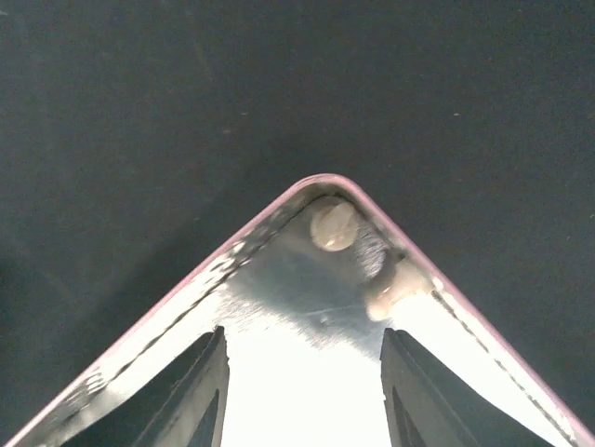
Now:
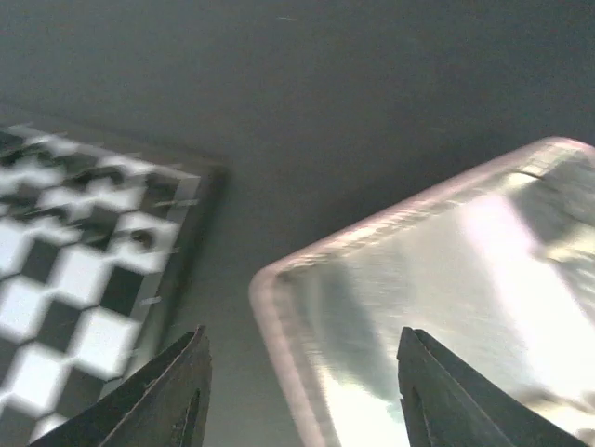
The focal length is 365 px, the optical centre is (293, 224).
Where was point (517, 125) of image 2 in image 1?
[325, 97]
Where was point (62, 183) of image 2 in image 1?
out of view
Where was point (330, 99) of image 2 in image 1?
[78, 122]
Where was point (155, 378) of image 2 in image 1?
on the gripper
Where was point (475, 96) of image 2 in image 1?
[264, 68]
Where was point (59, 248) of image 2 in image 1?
out of view
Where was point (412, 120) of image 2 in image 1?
[188, 126]
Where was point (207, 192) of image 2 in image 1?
out of view
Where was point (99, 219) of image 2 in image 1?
out of view
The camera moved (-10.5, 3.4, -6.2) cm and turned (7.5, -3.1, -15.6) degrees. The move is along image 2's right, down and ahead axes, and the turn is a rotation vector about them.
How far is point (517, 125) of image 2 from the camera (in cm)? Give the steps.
Same point in image 1: (325, 97)
Lens distortion: small
Without the rotation = (325, 97) rotated by (-7.5, 3.1, 15.6) degrees = (369, 163)
Shift in x = 369 - 517 = -148 px
Pixels from centre = 369 - 293 = 76 px
Depth = (focal length * move right - pixels from centre * move ahead) / shift = (365 * (-10.5) - 76 * (-6.2)) / (-148) = (-3832.5 - (-471.2)) / (-148) = -3361.3 / (-148) = 22.7 cm
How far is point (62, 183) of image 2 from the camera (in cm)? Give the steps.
Same point in image 1: out of view, so can't triangulate
Estimated depth: about 24.4 cm
